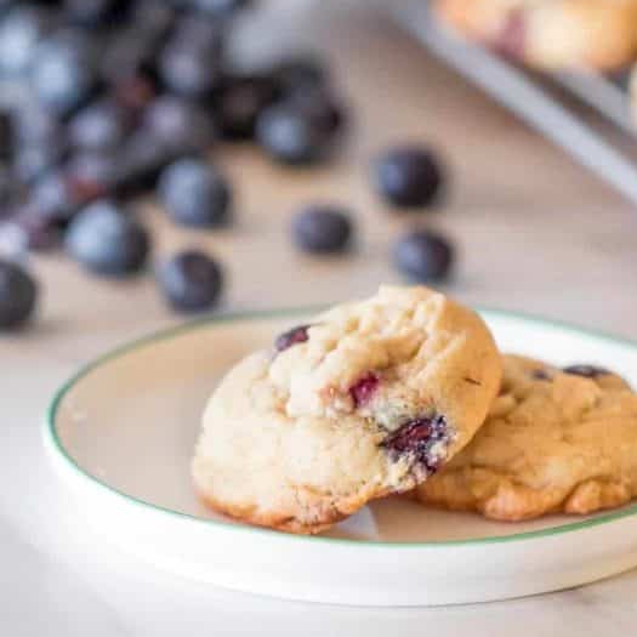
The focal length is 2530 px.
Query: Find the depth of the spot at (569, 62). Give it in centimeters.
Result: ~74.5 centimeters.
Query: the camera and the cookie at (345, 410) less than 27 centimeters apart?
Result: No.
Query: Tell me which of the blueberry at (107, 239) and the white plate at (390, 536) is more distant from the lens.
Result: The blueberry.
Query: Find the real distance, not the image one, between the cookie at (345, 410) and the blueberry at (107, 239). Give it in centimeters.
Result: ~17.9 centimeters.
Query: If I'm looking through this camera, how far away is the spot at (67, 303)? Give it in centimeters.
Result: ~65.3 centimeters.
